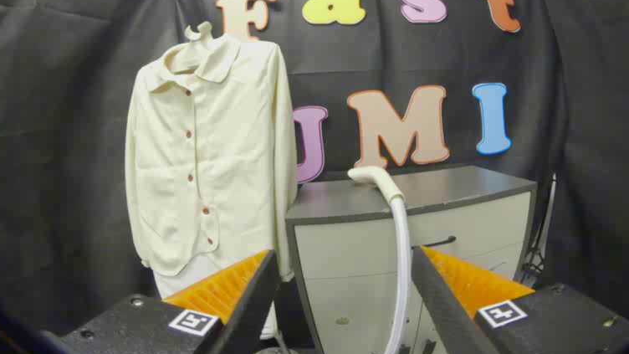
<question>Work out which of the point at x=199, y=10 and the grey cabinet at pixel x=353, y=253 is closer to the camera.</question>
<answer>The grey cabinet at pixel x=353, y=253, it seems.</answer>
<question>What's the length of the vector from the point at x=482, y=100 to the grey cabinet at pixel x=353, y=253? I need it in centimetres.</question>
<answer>Approximately 74.7 centimetres.</answer>
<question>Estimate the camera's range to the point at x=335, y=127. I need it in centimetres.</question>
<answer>It's about 86.8 centimetres away.</answer>
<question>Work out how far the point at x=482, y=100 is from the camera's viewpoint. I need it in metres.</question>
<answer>0.772 metres or so.</answer>
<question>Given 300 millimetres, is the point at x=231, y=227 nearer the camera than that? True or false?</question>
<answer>False.</answer>
